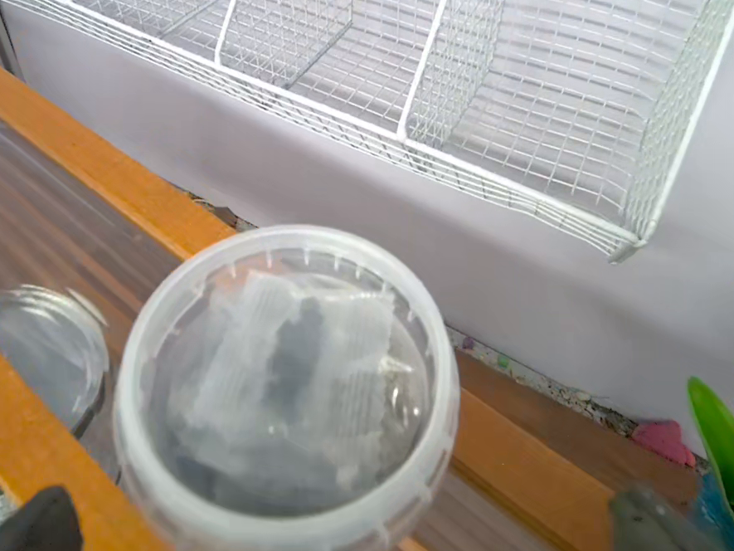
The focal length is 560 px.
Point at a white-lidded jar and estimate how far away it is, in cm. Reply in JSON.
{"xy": [288, 369], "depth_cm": 11.0}
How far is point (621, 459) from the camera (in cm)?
46.3
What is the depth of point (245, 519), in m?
0.09
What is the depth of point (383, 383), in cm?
10.8
